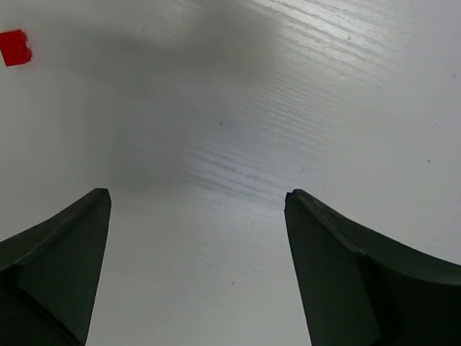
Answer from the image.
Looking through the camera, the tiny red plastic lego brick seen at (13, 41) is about 18.1 centimetres away.
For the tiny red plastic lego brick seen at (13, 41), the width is 1.2 centimetres.
